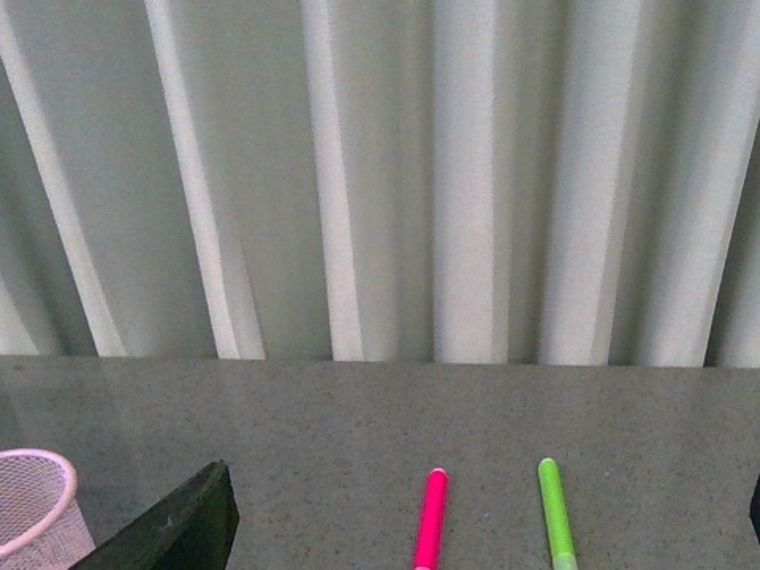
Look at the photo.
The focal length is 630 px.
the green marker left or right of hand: right
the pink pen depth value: 42.4 cm
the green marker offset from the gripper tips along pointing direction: 23.3 cm
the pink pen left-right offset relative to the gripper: 1.1 cm to the left
